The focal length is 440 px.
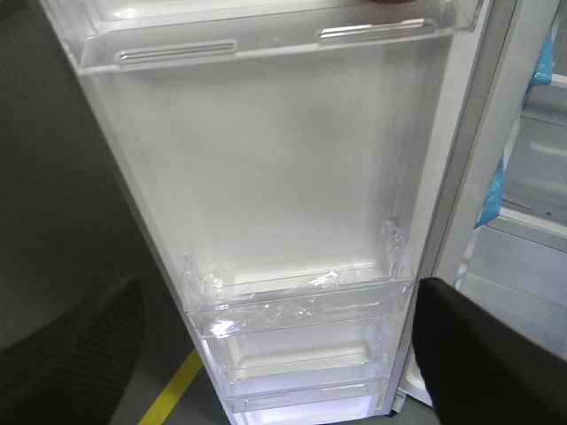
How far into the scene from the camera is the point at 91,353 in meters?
0.088

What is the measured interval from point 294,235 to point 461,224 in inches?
8.12

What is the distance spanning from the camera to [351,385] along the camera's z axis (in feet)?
2.481

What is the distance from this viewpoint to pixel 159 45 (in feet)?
1.030

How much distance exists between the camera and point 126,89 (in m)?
0.354

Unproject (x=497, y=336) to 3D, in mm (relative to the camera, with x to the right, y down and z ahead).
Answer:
(42, 28, 87)

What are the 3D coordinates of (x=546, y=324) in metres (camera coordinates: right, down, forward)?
(0.651, 0.315, 1.095)

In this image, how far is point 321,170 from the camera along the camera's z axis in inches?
18.59

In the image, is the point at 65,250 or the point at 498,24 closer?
the point at 498,24

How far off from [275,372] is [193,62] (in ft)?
2.030

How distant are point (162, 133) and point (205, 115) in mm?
43

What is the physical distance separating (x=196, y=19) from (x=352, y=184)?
0.253 meters

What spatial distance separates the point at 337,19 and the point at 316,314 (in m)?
0.360

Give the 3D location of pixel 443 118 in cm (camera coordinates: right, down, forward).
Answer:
(14.7, -7.3, 40.4)

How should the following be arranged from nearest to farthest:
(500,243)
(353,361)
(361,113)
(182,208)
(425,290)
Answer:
(425,290) → (361,113) → (182,208) → (353,361) → (500,243)

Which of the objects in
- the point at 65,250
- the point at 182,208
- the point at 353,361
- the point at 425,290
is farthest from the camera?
the point at 65,250

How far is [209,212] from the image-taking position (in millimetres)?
486

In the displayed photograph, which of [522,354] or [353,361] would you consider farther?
[353,361]

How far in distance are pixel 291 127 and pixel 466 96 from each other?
0.166 metres

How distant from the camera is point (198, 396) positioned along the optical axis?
1.174 meters

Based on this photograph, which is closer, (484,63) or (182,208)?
(484,63)

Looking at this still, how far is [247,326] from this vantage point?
1.769 ft

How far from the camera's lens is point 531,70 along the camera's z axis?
39.3cm
